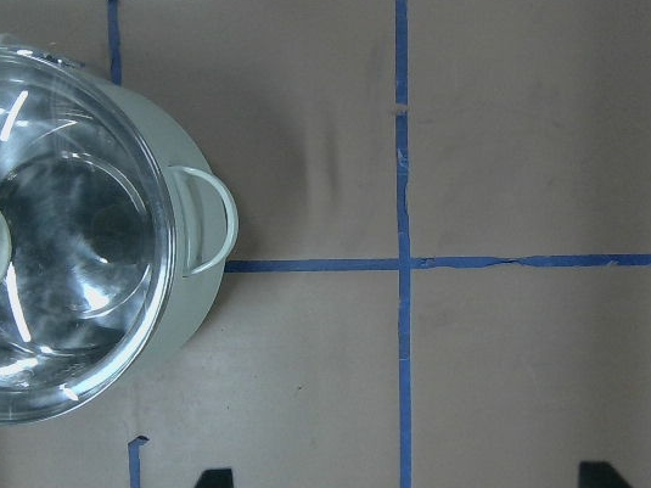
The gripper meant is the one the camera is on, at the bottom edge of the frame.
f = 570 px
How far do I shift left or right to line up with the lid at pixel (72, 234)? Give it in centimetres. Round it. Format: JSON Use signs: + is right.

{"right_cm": -24}

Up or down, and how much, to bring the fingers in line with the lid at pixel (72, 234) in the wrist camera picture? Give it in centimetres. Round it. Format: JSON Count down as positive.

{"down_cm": -6}

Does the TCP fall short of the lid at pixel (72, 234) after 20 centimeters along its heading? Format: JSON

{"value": true}

